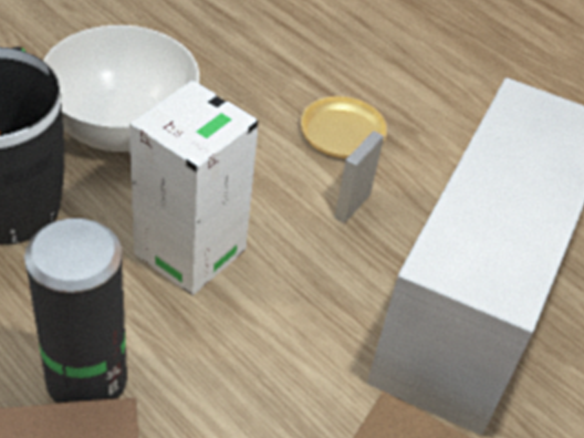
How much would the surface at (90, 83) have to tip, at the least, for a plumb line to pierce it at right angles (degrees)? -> 42
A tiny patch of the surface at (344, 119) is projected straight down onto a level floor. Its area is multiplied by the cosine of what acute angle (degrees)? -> 1
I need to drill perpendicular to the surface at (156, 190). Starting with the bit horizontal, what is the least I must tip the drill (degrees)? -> 0
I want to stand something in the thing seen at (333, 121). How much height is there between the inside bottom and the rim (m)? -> 0.009
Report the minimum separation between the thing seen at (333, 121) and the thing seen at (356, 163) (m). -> 0.029
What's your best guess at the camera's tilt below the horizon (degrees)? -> 47
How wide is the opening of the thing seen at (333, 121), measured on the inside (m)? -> 0.069
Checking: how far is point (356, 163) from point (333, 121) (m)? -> 0.129
